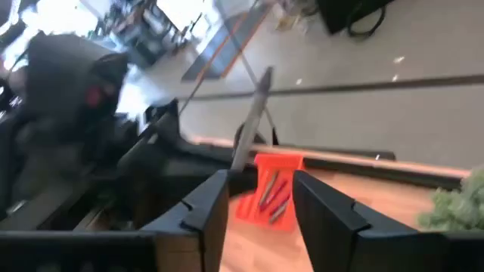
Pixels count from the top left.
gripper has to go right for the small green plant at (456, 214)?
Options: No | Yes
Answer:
Yes
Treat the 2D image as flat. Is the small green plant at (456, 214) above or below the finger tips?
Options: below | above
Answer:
below
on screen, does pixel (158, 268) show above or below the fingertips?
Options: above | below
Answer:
below
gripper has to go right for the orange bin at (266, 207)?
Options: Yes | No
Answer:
Yes
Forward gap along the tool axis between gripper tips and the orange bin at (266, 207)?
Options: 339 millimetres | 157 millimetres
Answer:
339 millimetres
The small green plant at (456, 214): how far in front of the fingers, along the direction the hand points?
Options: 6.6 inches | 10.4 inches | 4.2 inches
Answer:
4.2 inches
